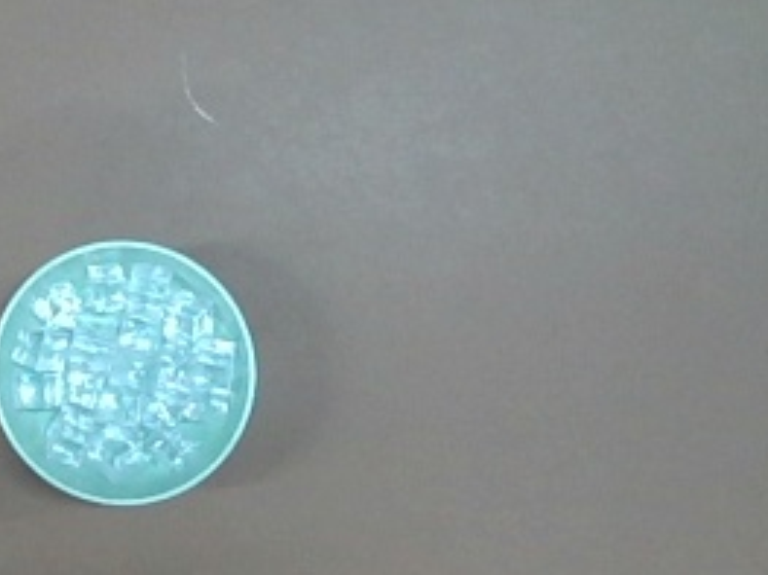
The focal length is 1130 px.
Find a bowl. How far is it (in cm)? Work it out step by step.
Position in the image: (121, 372)
Opposite edges: (27, 278), (217, 468)
Span in the image = sqrt((217 - 27)^2 + (468 - 278)^2) = 269 px
Physical span ≈ 13.6 cm
Depth = focal length * physical span / span in the image = 1130 * 13.6 / 269 = 57.1 cm
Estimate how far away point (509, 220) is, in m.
0.611
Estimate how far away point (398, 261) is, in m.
0.614
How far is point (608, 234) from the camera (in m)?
0.613
